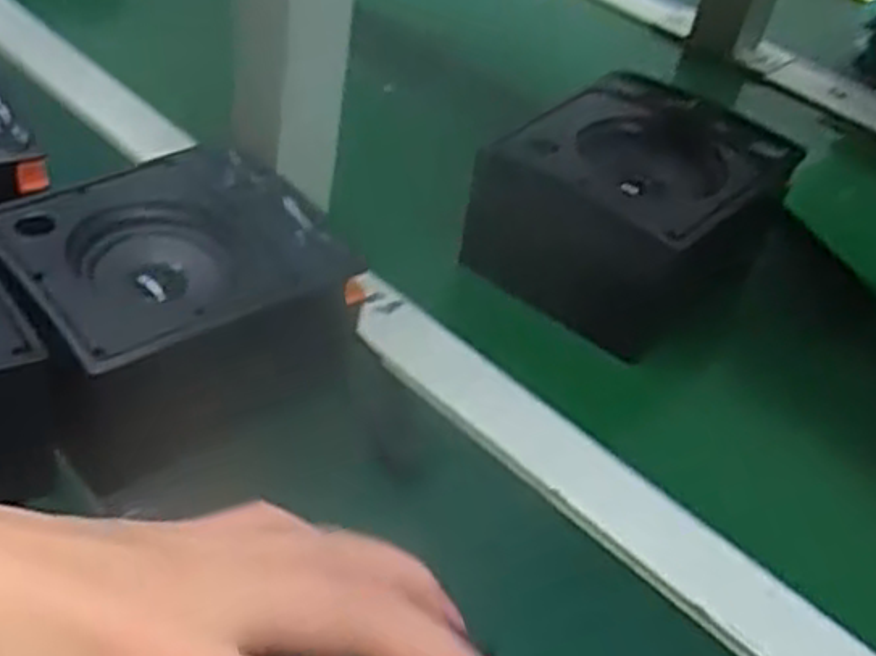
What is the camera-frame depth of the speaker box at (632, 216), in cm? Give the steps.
Opposite edges: (491, 143), (742, 275)
Real size parallel to the image plane ≈ 15.8 cm
Size in the image = √((742 - 491)² + (275 - 143)²) = 284 px
Focal length ≈ 1110 px
Depth = focal length × real size / size in the image = 1110 × 15.8 / 284 = 61.8 cm
